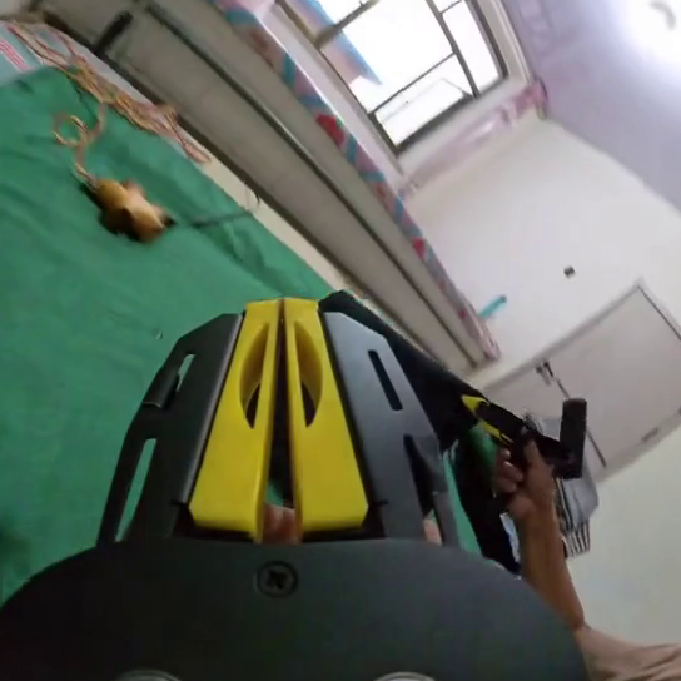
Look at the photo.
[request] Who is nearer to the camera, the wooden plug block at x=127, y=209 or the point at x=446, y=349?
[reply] the wooden plug block at x=127, y=209
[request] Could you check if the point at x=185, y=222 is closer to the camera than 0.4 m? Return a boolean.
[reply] false
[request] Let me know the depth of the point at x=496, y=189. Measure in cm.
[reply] roughly 356.4 cm
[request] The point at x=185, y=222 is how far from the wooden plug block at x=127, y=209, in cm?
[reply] roughly 17.3 cm
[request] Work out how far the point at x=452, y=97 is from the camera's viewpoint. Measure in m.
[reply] roughly 3.297 m
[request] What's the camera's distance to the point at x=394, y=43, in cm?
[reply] roughly 269.3 cm
